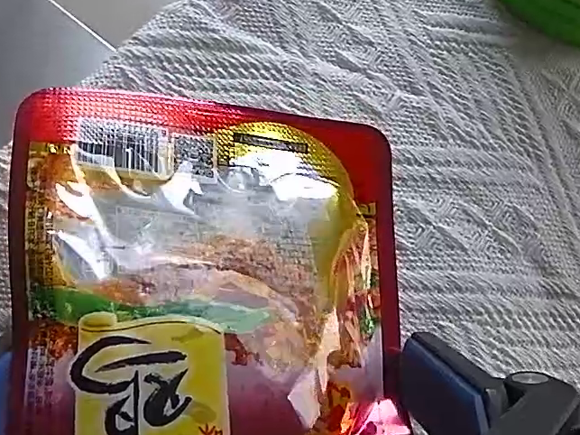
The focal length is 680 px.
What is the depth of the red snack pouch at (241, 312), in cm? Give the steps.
Actual size ≈ 7.3 cm
Edge pixels: (13, 312), (397, 312)
Size in pixels = 397 - 13 = 384 px
Distance from the camera = focal length · actual size / size in pixels = 680 · 7.3 / 384 = 12.9 cm
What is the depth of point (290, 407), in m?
0.11
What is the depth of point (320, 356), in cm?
12.1
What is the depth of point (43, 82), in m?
0.81
